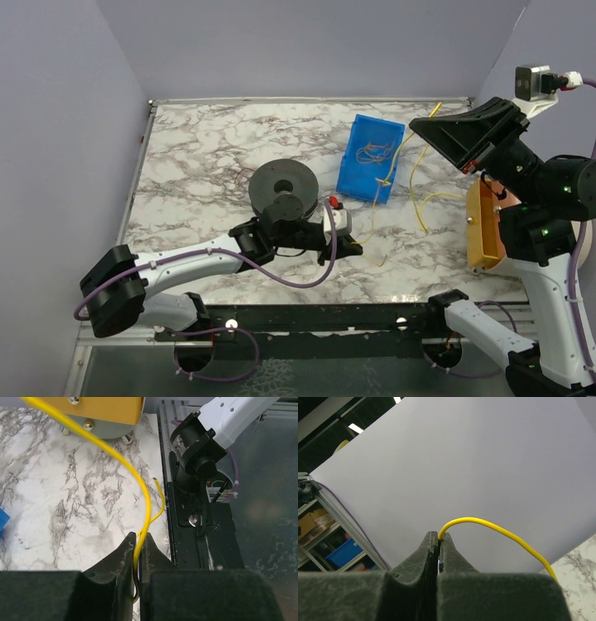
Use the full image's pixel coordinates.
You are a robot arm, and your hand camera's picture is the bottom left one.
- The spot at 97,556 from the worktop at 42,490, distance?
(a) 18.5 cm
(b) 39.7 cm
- a
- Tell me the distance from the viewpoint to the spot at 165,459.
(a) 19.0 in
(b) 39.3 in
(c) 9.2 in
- a
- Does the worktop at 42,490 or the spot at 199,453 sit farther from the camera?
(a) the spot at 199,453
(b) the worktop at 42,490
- b
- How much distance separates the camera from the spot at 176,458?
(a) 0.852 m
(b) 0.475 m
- b
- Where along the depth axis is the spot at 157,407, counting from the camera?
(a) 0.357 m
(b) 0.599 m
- b
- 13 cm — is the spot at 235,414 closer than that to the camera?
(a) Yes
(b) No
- b
